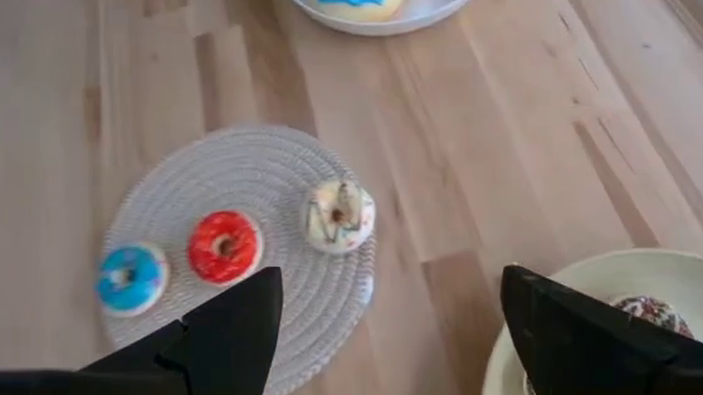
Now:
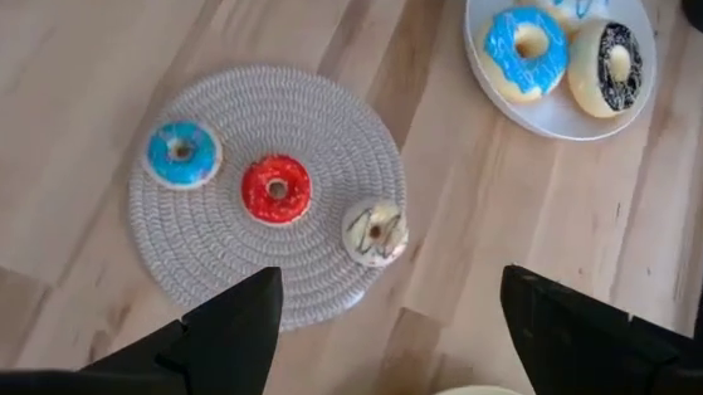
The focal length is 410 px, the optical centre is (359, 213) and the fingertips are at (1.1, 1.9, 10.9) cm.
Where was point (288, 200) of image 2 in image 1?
[236, 247]
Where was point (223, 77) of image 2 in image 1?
[132, 195]
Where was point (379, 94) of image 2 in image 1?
[268, 109]
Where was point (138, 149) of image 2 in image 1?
[98, 301]
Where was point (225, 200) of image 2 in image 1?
[194, 290]
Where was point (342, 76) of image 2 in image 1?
[228, 119]
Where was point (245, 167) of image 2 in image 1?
[187, 250]
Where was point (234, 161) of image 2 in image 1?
[180, 253]
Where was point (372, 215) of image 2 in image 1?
[320, 203]
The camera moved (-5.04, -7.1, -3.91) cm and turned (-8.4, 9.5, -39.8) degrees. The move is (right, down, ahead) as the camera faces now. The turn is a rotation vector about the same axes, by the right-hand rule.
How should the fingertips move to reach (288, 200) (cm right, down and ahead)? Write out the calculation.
Same point in image 1: (236, 247)
Lens distortion: small
Corrected for the turn = (236, 247) rotated by (8.4, -9.5, 39.8) degrees = (189, 74)
Shift in y = 74 - 200 = -126 px
Pixels from centre = 74 - 213 = -139 px
Depth = (focal length * move down - pixels from centre * move ahead) / shift = (410 * (-7.1) - (-139) * (-3.91)) / (-126) = (-2911 - 543.49) / (-126) = -3454.49 / (-126) = 27.4 cm
Right of the camera = (x - centre x) * depth / focal length = (288 - 359) * 27.4 / 410 = -4.7 cm
Down from the camera = (y - centre y) * depth / focal length = (200 - 213) * 27.4 / 410 = -0.9 cm
Offset = (right, down, depth) - fingertips = (-4.7, -0.9, 27.4) - (1.1, 1.9, 10.9) = (-5.8, -2.8, 16.5) cm
Between the fingers? no
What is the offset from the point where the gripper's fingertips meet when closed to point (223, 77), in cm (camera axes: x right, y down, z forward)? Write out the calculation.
Same point in image 1: (132, 195)
Lens distortion: small
Corrected for the turn = (132, 195) rotated by (8.4, -9.5, 39.8) degrees = (125, -57)
Shift in y = -57 - 77 = -134 px
Pixels from centre = -57 - 213 = -270 px
Depth = (focal length * move down - pixels from centre * move ahead) / shift = (410 * (-7.1) - (-270) * (-3.91)) / (-134) = (-2911 - 1055.7) / (-134) = -3966.7 / (-134) = 29.6 cm
Right of the camera = (x - centre x) * depth / focal length = (223 - 359) * 29.6 / 410 = -9.8 cm
Down from the camera = (y - centre y) * depth / focal length = (77 - 213) * 29.6 / 410 = -9.8 cm
Offset = (right, down, depth) - fingertips = (-9.8, -9.8, 29.6) - (1.1, 1.9, 10.9) = (-10.9, -11.7, 18.7) cm
Between the fingers? no
